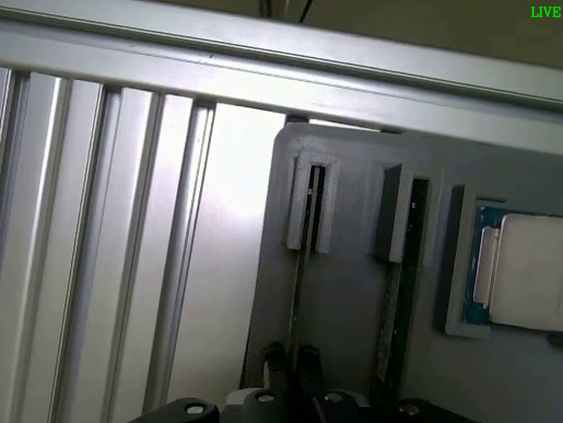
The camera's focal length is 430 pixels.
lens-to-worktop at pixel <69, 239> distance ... 17.6 cm
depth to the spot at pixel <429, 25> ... 107.9 cm
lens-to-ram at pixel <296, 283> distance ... 17.3 cm
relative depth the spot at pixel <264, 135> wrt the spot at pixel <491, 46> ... -90.7 cm
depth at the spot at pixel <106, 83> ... 17.9 cm
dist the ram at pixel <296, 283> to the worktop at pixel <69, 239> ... 9.7 cm
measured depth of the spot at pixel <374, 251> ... 17.4 cm
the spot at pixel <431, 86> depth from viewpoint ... 18.6 cm
